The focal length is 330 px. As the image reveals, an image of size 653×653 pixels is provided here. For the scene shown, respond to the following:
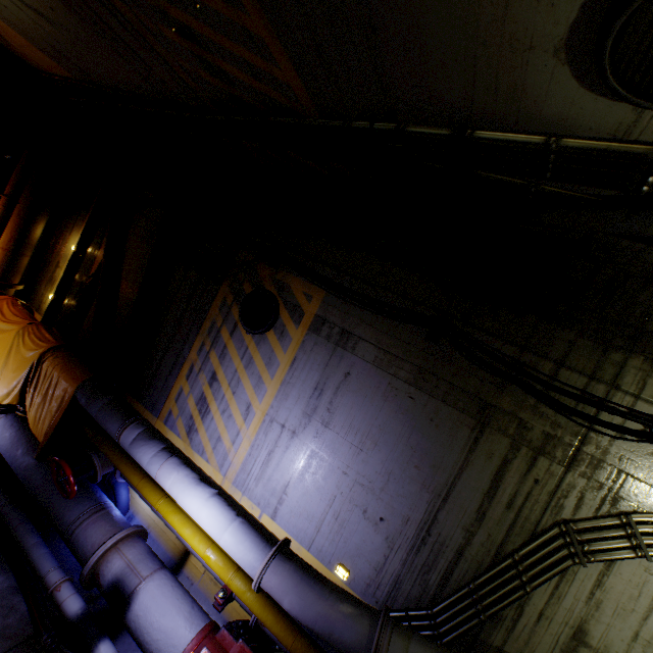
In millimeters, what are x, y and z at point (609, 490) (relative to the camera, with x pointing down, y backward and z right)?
(1864, -3717, 3223)

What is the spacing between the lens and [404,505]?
4500mm

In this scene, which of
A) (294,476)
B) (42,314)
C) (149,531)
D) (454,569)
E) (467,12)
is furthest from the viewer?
(42,314)

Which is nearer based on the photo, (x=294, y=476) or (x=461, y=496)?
(x=461, y=496)

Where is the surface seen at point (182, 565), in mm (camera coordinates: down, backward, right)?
(4142, -5652, -2499)

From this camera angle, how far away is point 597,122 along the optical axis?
6.91 ft

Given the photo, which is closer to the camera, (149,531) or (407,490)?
(407,490)

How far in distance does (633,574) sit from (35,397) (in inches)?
362

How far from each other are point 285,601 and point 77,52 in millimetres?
8133

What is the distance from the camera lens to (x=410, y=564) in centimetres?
436

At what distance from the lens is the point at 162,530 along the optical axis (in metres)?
5.96

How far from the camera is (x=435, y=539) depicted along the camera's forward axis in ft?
14.1

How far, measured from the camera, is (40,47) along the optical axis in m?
5.52

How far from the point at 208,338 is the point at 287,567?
3966 mm

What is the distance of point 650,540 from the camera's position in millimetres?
3471

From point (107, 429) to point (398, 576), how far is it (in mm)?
4837

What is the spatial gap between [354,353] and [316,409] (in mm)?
1082

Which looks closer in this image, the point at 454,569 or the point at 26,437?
the point at 454,569

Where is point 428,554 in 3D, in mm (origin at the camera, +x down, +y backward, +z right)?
(3007, -4305, 1338)

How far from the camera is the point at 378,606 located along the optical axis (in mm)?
4438

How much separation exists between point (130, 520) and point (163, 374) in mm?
2752

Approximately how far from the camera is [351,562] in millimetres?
4648

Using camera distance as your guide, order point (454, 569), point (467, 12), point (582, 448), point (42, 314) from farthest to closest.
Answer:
point (42, 314) > point (454, 569) > point (582, 448) > point (467, 12)
